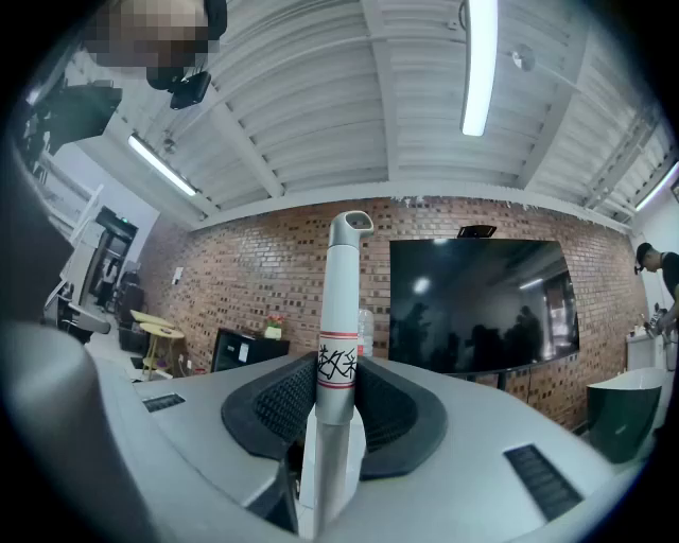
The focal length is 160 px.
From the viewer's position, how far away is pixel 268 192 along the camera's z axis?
6.988 feet

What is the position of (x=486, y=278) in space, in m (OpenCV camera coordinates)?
(0.834, 0.052, 0.719)

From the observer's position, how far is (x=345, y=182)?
2.02m

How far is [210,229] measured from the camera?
2416 millimetres

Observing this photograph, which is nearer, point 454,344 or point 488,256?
point 454,344

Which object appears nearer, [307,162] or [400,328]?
[400,328]

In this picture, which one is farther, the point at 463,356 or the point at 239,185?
the point at 239,185

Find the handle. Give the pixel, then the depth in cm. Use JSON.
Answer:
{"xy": [341, 309], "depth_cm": 9.2}

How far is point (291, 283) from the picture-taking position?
4.961 ft

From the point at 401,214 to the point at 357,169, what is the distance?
92.1 cm

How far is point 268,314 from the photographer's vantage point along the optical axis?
4.744ft

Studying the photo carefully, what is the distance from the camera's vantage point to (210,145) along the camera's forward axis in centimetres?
150.1

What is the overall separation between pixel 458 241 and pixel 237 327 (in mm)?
2064

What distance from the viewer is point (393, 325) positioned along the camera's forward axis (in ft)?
2.60

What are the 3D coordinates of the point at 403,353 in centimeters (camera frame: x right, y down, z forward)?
(32.9, 42.4, 72.2)

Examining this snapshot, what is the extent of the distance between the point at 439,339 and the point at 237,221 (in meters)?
2.81

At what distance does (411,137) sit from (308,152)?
120.8cm

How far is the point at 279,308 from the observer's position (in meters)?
1.44
